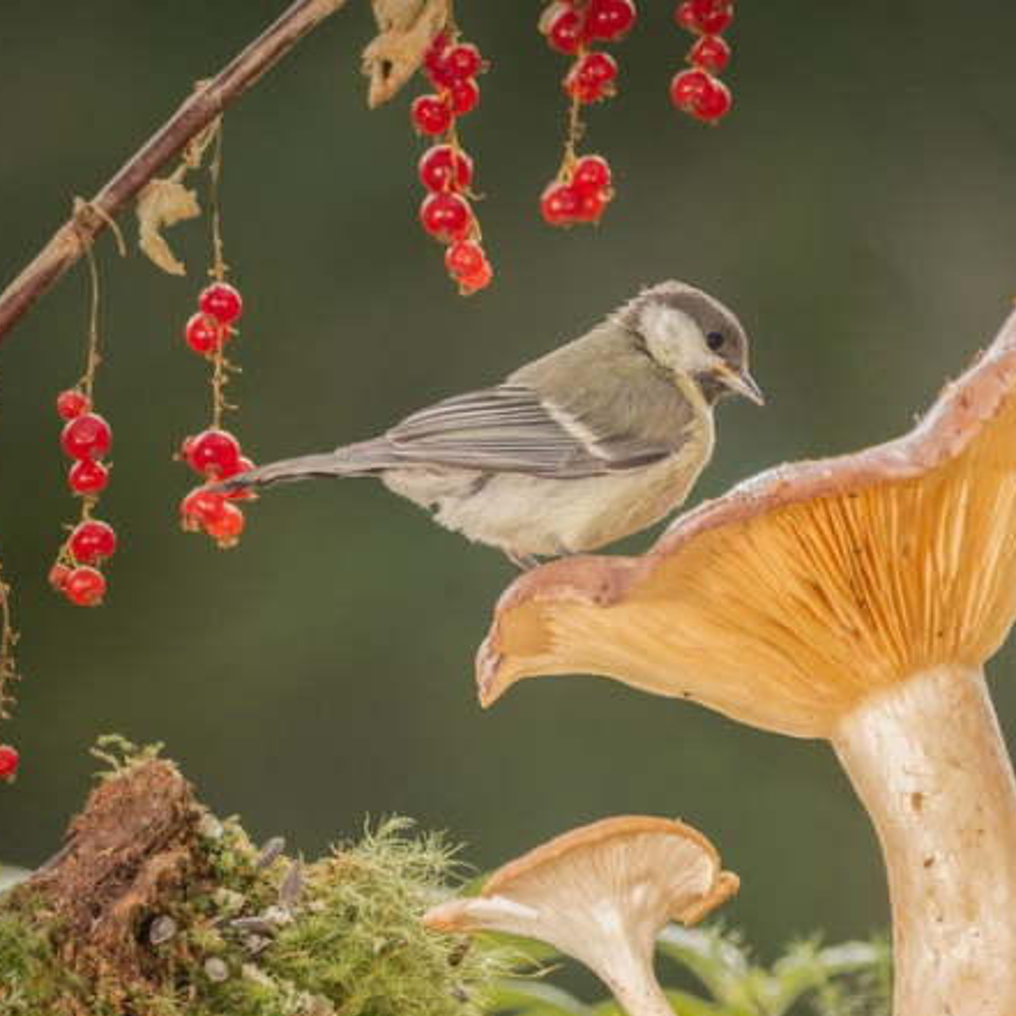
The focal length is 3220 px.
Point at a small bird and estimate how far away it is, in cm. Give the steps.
Position in the image: (563, 431)
Edge pixels: (217, 487), (747, 367)
Size in the image = sqrt((747 - 217)^2 + (487 - 367)^2) = 543 px
True size: about 11.0 cm
Depth = focal length * true size / size in the image = 3220 * 11.0 / 543 = 65.2 cm
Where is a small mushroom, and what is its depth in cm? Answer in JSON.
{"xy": [899, 660], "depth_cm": 61.8}
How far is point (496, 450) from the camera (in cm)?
64.3
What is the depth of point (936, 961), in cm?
61.8
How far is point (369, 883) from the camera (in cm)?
64.1
